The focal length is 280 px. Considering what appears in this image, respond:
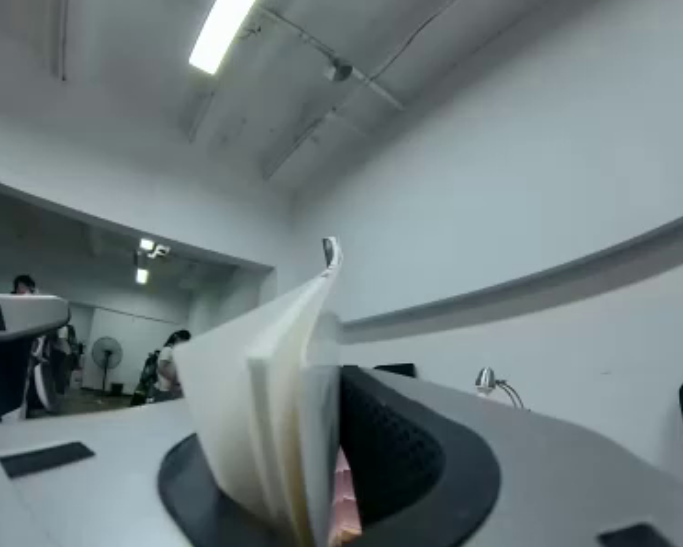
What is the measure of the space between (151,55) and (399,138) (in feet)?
7.774

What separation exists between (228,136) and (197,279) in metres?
4.521

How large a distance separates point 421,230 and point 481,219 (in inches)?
16.03

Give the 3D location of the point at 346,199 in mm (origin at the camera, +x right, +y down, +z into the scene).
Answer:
(42, -666, 2417)

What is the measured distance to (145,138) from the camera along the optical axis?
219.9cm

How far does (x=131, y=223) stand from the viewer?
2026 millimetres

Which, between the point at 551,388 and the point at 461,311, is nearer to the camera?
the point at 551,388

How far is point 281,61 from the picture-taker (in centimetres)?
185.6

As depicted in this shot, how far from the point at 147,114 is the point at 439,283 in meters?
3.160

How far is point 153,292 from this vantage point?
606.5 centimetres

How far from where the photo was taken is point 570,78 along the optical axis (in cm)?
100.8

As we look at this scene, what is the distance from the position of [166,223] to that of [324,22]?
2.150m

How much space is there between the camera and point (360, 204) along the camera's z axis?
7.318 feet

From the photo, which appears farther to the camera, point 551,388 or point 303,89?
point 303,89

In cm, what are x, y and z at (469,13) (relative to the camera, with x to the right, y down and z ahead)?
(86.9, -169.1, 126.2)

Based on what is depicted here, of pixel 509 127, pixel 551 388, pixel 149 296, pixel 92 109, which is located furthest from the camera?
pixel 149 296

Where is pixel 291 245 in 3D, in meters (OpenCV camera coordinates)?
(-0.565, -0.312, 3.049)

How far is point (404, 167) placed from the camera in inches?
75.46

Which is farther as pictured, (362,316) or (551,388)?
(362,316)

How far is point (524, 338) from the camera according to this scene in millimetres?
1244

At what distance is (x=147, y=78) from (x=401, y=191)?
8.650 ft

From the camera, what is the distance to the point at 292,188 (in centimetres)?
317.7

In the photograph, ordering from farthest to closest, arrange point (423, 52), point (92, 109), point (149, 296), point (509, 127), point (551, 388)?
point (149, 296) → point (92, 109) → point (423, 52) → point (509, 127) → point (551, 388)
